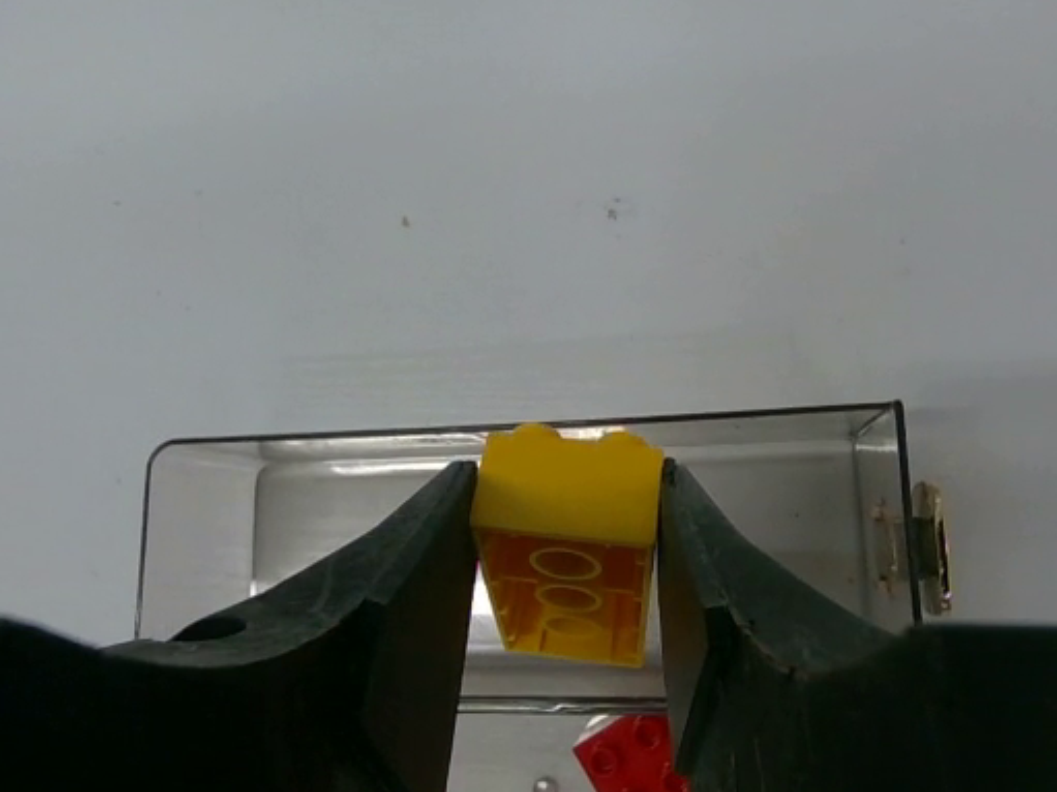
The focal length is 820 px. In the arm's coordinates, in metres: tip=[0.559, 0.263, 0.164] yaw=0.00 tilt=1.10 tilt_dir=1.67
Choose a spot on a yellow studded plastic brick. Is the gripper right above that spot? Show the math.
Yellow studded plastic brick: pixel (563, 505)
Spot straight below the gripper: (565, 485)
Offset right in the image ≈ 0.003 m
Offset up in the image ≈ -0.005 m
Image right, in the arm's axes = (cos(yaw), sin(yaw)) = (cos(0.00), sin(0.00)) = (1.000, 0.000)
Image up, in the arm's axes = (-sin(yaw), cos(yaw)) = (0.000, 1.000)
Move = offset right × image right + offset up × image up = 0.003 × (1.000, 0.000) + (-0.005) × (0.000, 1.000) = (0.003, -0.005) m
Target = tip + move = (0.559, 0.263) + (0.003, -0.005) = (0.562, 0.258) m
Length of the move = √(0.003² + (-0.005)²) = 0.006 m
Lined up (within 0.02 m)? 0.006 < 0.02, so yes
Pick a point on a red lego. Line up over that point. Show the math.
Red lego: pixel (623, 753)
Spot straight below the gripper: (565, 485)
Offset right in the image ≈ -0.007 m, after correcting for the viewing angle (in raw pixels, the point is right of the landing spot)
Offset up in the image ≈ -0.072 m
Image right, in the arm's axes = (cos(yaw), sin(yaw)) = (cos(0.00), sin(0.00)) = (1.000, 0.000)
Image up, in the arm's axes = (-sin(yaw), cos(yaw)) = (0.000, 1.000)
Move = offset right × image right + offset up × image up = -0.007 × (1.000, 0.000) + (-0.072) × (0.000, 1.000) = (-0.007, -0.072) m
Target = tip + move = (0.559, 0.263) + (-0.007, -0.072) = (0.552, 0.191) m
Length of the move = √((-0.007)² + (-0.072)²) = 0.072 m
Lined up already (within 0.02 m)? 0.072 ≥ 0.02, so no
